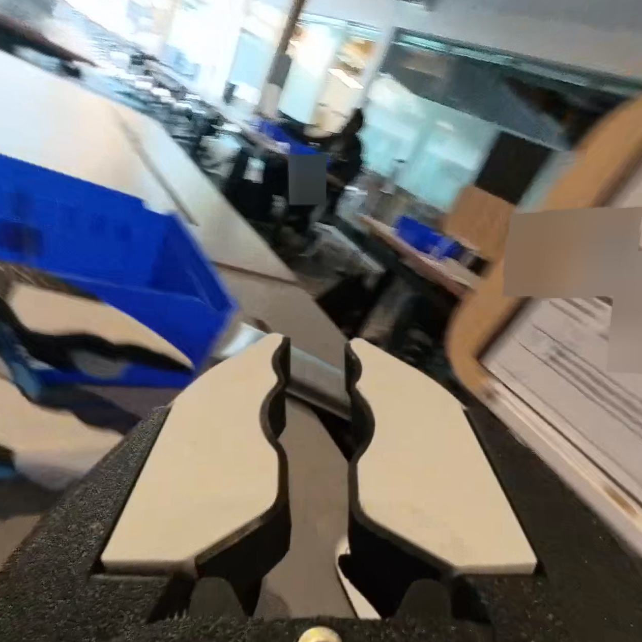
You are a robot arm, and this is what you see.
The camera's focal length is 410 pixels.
Operator: Find the distance between the point at (499, 401) and the camera. Give it in inches. Round it. Just the number.
Robot: 11
Operator: Find the distance between the blue bin at (17, 222) and the camera. Give it in inches. Round it. Just the number.
Robot: 17
Operator: Find the distance between the point at (359, 609) and the camera. Give it in inches. Round it. Just the number.
Robot: 10
Operator: Find the distance between the point at (18, 63) and the camera. Give it in inches. Round it. Just the number.
Robot: 52
Operator: Find the distance between the point at (394, 250) and the camera. Give it in inches. Round it. Just the number.
Robot: 88
Operator: Find the distance between the point at (211, 124) and the camera. Give it in inches. Round it. Just the number.
Robot: 183
Operator: How far from the camera would you say the point at (209, 578) is? Give it in inches. Round it. Just the number.
Robot: 2
Operator: The point at (500, 463) closer than 2 inches to the lens? Return a boolean.
Robot: False
